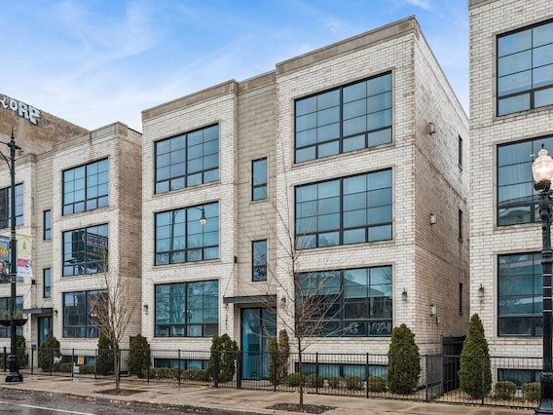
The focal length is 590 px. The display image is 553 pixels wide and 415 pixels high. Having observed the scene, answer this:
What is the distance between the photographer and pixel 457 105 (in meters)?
25.4

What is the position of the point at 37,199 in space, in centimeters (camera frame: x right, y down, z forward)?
(-1313, -46, 3257)

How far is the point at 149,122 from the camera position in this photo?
1067 inches

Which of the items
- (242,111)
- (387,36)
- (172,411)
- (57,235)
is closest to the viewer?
(172,411)

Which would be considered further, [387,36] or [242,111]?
[242,111]

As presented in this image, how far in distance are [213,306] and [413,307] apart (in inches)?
349

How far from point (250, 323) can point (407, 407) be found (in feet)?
30.8

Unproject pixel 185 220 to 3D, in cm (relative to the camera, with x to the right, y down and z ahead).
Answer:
(-393, 57, 2552)

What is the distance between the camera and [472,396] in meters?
16.3

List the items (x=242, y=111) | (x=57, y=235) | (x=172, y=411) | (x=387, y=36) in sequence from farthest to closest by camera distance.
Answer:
(x=57, y=235) > (x=242, y=111) > (x=387, y=36) > (x=172, y=411)

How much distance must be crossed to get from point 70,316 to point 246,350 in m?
11.0

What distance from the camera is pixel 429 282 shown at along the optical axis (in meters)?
20.0

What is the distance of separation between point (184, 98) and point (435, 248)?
12578 millimetres

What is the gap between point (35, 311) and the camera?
30.6m

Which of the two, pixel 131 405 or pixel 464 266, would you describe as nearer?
pixel 131 405

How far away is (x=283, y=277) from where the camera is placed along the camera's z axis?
21.6m

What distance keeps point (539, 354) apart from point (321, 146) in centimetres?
991

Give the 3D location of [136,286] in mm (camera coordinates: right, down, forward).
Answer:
(-6738, 3827, 28553)

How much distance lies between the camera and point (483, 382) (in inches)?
618

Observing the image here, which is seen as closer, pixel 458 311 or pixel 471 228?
pixel 471 228

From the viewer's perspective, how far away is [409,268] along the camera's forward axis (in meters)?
18.8

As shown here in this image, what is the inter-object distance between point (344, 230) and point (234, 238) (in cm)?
520

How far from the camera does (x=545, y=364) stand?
11.1 meters
